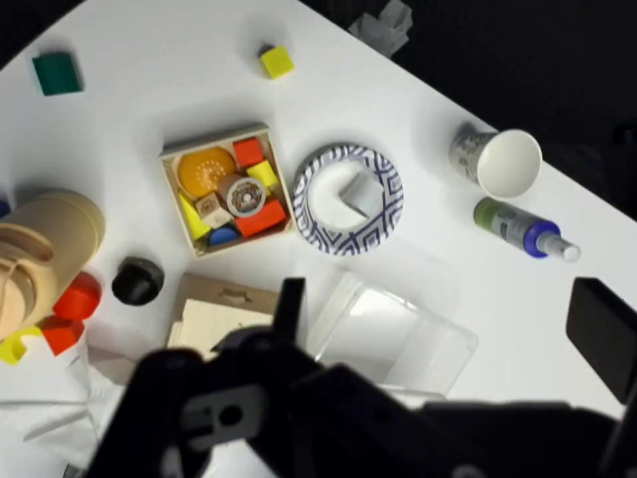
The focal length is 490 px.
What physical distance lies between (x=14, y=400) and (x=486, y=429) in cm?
74.3

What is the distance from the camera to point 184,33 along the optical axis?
583mm

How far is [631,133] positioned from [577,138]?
21.5 cm

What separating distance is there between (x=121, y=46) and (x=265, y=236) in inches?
10.82

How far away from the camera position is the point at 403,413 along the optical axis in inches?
3.34

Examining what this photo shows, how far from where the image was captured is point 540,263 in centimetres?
77.1

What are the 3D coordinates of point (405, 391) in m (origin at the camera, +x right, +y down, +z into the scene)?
(0.120, 0.211, 0.669)

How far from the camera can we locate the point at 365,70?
0.637 metres

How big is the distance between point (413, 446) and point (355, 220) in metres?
0.622

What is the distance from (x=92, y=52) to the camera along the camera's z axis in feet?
1.872

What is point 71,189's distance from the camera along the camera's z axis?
60.8 centimetres

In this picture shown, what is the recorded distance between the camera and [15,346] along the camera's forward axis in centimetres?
63.0

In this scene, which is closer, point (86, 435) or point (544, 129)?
point (86, 435)

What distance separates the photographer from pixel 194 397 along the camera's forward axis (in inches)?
4.08

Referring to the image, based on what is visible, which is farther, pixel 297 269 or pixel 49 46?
pixel 297 269

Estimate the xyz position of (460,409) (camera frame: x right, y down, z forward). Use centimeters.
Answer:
(2.8, 3.4, 9.6)

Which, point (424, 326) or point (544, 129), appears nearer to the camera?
point (424, 326)

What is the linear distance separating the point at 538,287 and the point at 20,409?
30.54 inches

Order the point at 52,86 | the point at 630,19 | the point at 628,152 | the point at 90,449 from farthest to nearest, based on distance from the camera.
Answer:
the point at 628,152
the point at 630,19
the point at 90,449
the point at 52,86

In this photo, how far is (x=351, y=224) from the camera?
0.692 metres

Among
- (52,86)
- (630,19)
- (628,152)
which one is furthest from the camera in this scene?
(628,152)

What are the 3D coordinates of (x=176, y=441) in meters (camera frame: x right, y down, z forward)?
(-0.025, 0.037, 0.089)

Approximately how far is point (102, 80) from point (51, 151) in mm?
103
